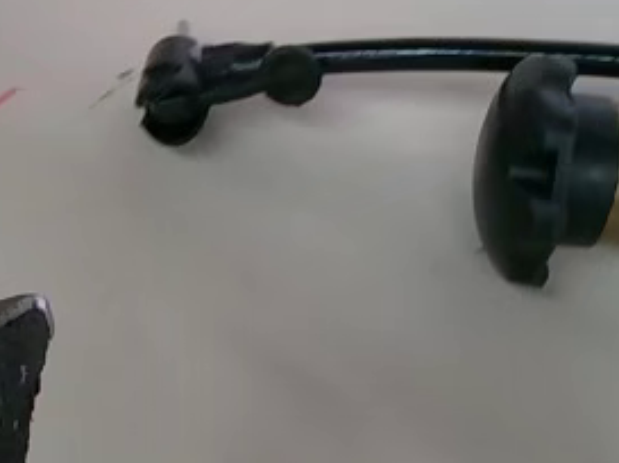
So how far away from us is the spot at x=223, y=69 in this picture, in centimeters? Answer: 21.4 cm
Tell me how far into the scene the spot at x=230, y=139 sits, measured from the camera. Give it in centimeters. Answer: 23.2 cm
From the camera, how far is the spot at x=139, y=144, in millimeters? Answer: 231 mm
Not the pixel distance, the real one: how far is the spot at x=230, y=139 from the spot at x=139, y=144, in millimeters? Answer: 24 mm
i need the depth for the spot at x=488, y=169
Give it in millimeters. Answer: 188 mm
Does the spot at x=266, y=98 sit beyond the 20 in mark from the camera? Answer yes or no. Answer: no
